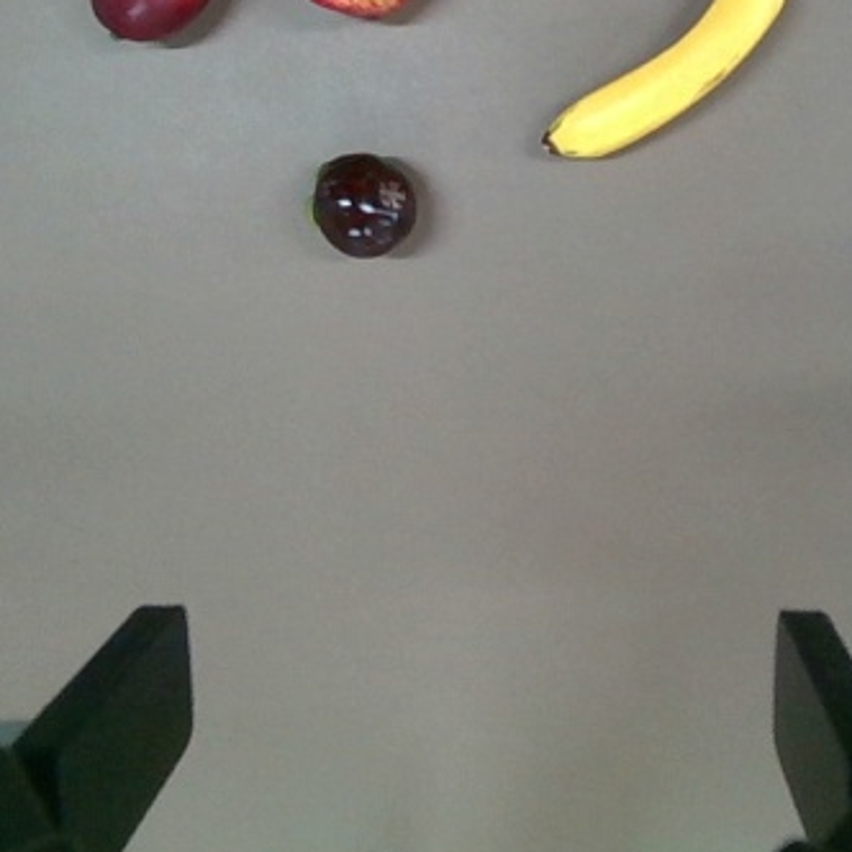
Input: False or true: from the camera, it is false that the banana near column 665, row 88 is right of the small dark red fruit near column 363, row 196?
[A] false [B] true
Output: [A]
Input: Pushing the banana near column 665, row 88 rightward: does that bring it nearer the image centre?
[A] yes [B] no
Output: [B]
